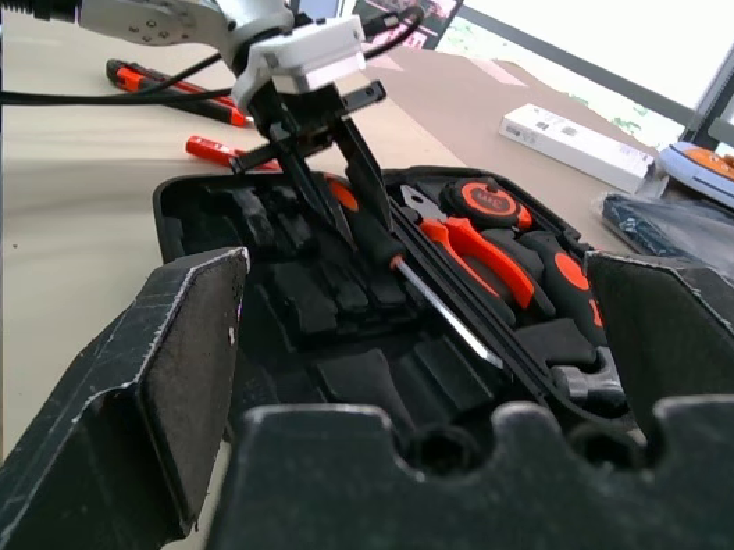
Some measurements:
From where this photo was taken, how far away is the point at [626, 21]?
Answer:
Maybe 34.2 in.
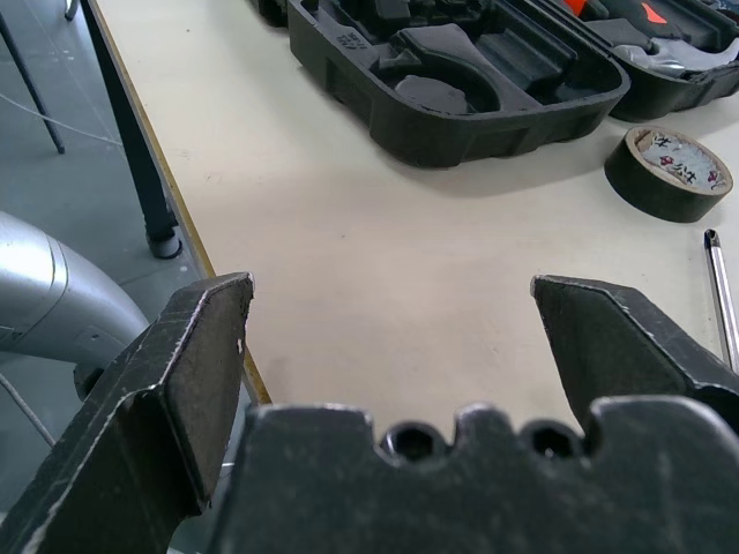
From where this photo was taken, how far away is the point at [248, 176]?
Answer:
Maybe 6.9 in.
